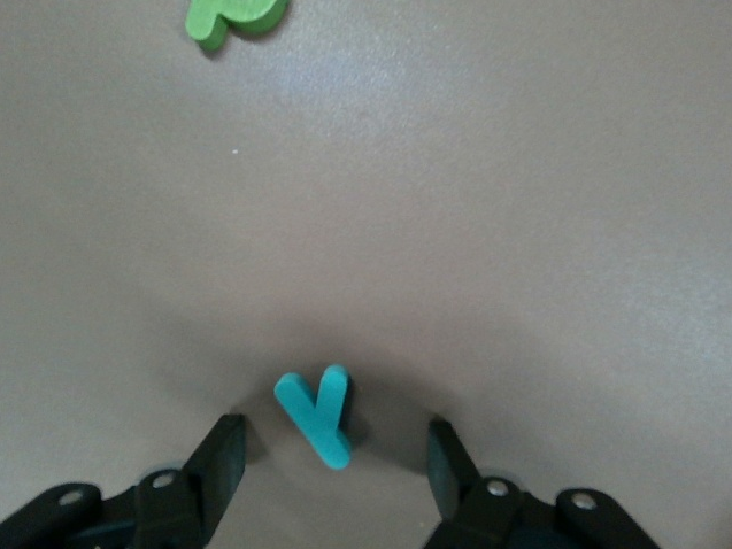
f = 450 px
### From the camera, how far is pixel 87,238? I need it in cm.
Roughly 14.8 cm.

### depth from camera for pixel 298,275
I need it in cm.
Roughly 14.6 cm.

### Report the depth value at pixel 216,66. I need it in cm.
Roughly 14.0 cm.

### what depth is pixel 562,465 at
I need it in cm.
Roughly 14.9 cm.

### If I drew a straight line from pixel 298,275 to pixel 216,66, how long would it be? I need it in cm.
Roughly 7.1 cm.

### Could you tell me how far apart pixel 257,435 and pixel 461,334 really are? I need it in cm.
Roughly 7.8 cm.

